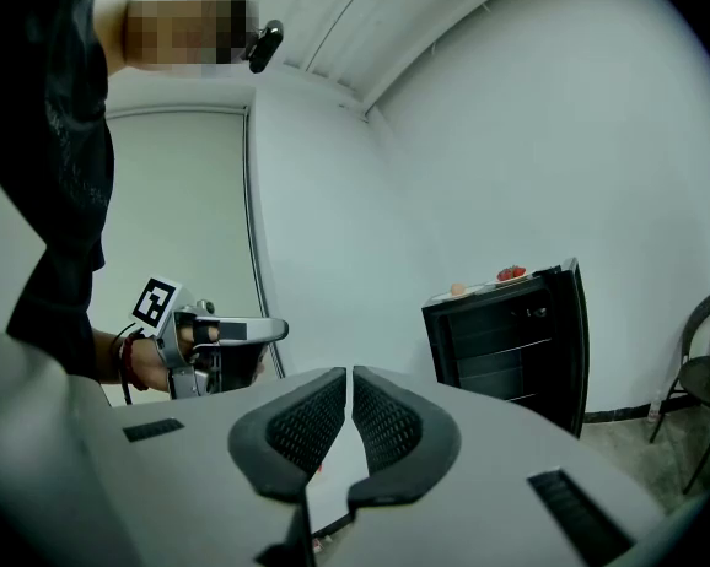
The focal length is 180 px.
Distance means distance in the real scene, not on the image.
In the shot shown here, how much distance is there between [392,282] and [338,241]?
15.18 inches

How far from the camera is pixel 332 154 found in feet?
3.416

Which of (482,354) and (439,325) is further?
(482,354)

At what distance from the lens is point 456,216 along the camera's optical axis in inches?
41.80

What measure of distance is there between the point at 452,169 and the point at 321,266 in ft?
3.504

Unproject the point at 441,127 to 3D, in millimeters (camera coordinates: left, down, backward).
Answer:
(-619, -1109, -1000)

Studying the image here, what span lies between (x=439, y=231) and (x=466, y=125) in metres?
0.761

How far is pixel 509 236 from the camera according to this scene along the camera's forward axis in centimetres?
85.1

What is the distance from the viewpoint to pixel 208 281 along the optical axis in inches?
27.89

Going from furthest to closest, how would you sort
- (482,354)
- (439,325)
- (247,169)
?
(247,169) → (482,354) → (439,325)

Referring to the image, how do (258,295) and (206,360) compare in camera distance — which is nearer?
(206,360)

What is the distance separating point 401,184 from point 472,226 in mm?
641

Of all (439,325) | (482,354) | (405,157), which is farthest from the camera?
(405,157)

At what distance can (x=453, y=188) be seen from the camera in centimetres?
104.0

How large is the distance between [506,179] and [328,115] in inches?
53.47

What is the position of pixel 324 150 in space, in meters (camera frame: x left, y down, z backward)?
(0.191, -0.847, -1.012)

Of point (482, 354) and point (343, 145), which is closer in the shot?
point (482, 354)

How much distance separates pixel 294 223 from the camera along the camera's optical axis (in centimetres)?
77.1

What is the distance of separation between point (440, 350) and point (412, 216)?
1.074 m

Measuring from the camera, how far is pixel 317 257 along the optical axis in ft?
2.614

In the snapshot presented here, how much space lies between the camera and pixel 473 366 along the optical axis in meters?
0.683

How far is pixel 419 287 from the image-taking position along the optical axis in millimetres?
1169

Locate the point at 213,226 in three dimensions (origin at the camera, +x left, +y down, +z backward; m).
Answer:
(0.705, -0.280, -0.763)
